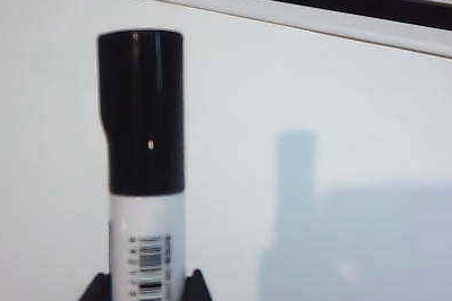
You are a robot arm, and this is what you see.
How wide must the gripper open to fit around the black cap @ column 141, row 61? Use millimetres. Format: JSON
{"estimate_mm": 16}
